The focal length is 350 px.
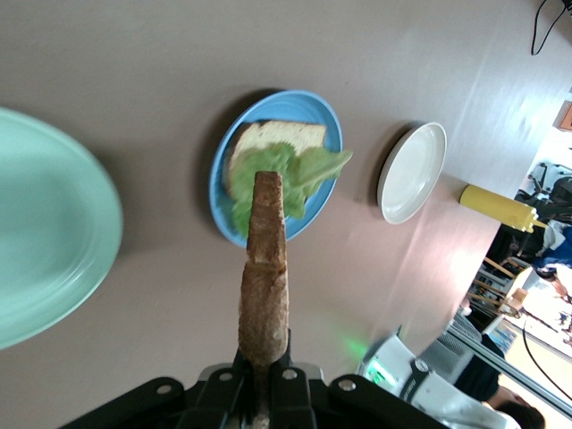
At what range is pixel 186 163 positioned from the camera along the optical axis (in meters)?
0.350

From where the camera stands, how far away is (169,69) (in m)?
0.300

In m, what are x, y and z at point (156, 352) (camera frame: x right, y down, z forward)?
(-0.167, 0.170, 0.435)

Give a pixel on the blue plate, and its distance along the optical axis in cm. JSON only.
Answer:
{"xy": [331, 133], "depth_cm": 44.7}

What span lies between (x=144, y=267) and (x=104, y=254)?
6.1cm

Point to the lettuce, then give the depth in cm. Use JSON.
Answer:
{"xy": [290, 179], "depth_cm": 40.8}

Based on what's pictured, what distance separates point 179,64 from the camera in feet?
0.998

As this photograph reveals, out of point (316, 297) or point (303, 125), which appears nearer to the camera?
point (303, 125)

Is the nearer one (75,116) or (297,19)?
(75,116)

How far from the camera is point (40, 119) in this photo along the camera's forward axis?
255 millimetres

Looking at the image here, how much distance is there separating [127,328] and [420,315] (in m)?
1.020

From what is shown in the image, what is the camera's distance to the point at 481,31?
620 mm

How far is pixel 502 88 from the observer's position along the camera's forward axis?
0.793 metres

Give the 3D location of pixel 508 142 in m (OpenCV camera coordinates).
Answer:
(0.636, -0.219, 0.993)

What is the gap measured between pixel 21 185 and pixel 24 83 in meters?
0.074

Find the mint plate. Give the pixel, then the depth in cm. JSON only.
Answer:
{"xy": [49, 223], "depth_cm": 28.2}

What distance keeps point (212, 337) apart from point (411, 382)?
66.2 cm

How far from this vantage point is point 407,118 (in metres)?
0.585

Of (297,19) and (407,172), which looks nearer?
(297,19)

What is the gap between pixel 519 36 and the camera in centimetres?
73.3
